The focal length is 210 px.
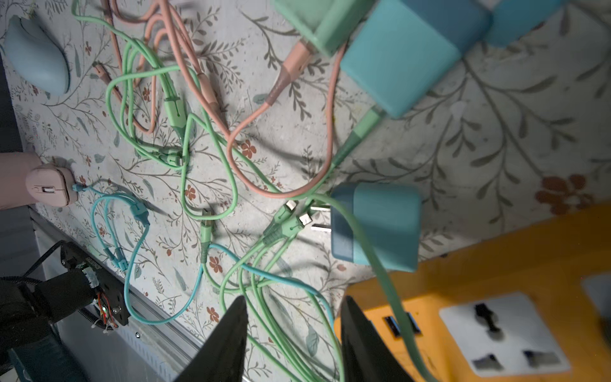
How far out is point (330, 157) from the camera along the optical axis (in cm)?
13.4

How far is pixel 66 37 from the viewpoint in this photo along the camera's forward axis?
0.267m

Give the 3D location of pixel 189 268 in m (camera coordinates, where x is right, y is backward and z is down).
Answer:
(-0.122, -0.246, 0.087)

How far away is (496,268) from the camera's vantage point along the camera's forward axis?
9.5 centimetres

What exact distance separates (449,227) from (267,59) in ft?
0.500

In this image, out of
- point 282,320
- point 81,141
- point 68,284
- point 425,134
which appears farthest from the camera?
point 68,284

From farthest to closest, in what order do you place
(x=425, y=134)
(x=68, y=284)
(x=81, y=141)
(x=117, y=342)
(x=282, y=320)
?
(x=117, y=342)
(x=68, y=284)
(x=81, y=141)
(x=282, y=320)
(x=425, y=134)

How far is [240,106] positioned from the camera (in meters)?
0.169

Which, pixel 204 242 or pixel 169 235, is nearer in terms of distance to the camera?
pixel 204 242

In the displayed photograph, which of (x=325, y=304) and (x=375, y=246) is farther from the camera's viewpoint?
(x=325, y=304)

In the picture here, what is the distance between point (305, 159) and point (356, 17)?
80mm

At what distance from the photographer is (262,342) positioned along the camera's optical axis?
0.214 meters

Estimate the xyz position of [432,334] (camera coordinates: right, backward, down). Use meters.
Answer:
(0.068, -0.107, 0.068)

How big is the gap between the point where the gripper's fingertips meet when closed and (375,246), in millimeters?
50

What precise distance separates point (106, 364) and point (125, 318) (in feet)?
0.760

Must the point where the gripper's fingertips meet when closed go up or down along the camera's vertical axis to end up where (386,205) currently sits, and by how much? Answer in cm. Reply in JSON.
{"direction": "up", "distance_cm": 4.2}

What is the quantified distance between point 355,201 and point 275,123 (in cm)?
8.2

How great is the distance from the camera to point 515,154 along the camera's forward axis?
4.02 inches

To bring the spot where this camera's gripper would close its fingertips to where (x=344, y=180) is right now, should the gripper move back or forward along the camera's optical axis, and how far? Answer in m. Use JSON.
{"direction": "forward", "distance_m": 0.047}

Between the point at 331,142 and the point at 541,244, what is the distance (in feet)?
0.350

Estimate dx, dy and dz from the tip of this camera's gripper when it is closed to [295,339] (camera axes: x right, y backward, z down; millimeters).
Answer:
(-1, -97, 76)

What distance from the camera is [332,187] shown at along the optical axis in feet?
0.484

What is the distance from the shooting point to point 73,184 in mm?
340

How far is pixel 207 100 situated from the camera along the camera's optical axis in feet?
0.547

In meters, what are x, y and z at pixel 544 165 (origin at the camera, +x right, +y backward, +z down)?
(0.115, -0.098, -0.009)

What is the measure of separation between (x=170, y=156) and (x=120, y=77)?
0.270 ft
